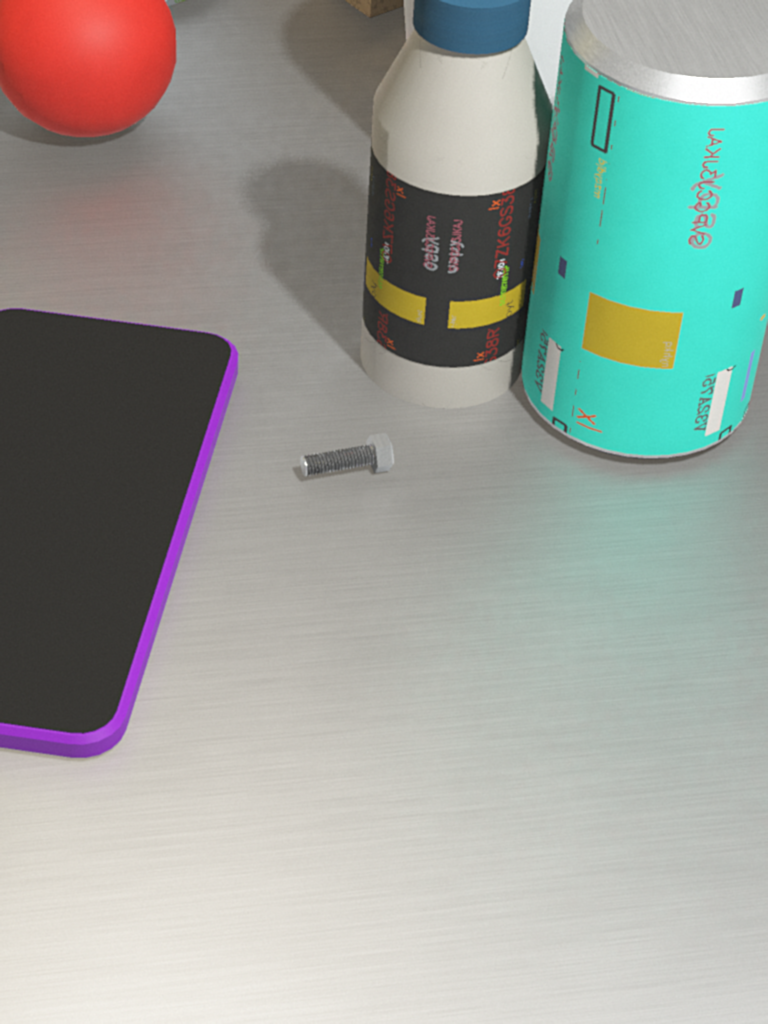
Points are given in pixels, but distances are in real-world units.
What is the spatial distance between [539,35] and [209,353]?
0.447 feet

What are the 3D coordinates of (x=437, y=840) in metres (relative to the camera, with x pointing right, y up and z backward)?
(0.012, -0.076, -0.474)

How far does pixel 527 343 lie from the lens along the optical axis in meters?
0.580

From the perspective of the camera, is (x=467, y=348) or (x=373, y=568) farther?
(x=467, y=348)

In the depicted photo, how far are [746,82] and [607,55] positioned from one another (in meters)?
0.034

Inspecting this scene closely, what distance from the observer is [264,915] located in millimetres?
456

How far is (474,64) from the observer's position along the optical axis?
1.710 ft

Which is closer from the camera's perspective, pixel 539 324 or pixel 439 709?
pixel 439 709

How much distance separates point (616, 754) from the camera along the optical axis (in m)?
0.495

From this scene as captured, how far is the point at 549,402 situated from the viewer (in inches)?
22.58

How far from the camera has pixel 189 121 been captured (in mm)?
690

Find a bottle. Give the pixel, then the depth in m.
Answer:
(454, 205), 0.539 m

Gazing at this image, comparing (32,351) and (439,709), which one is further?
(32,351)

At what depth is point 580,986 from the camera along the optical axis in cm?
44.6

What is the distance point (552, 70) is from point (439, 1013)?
30.1cm

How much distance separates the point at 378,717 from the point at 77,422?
0.418ft

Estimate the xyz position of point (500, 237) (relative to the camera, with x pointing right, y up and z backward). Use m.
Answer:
(0.031, 0.074, -0.550)

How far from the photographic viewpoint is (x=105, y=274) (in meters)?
0.625
